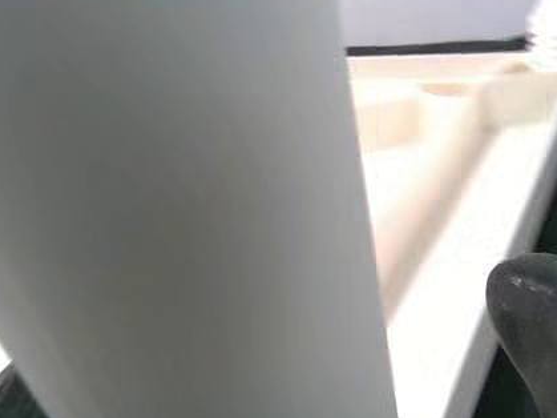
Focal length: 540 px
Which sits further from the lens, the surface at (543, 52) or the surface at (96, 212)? surface at (543, 52)
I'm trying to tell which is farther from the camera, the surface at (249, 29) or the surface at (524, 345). surface at (524, 345)
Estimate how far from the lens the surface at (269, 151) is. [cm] 5.1
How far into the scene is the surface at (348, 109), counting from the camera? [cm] 5.7
